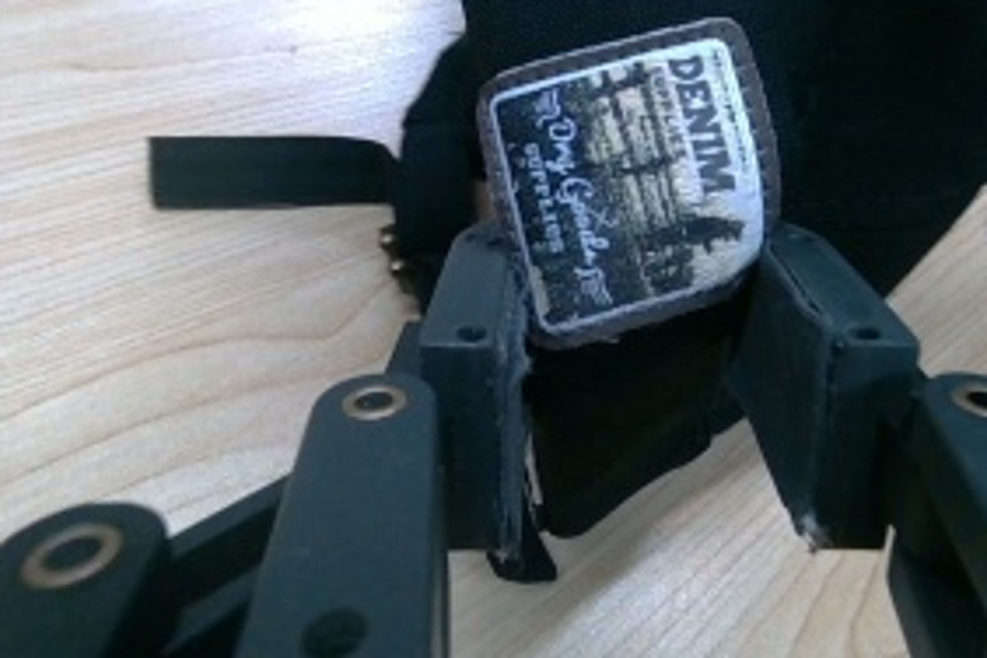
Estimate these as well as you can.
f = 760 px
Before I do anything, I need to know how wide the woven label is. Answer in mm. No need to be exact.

The real-world width of the woven label is close to 31 millimetres.

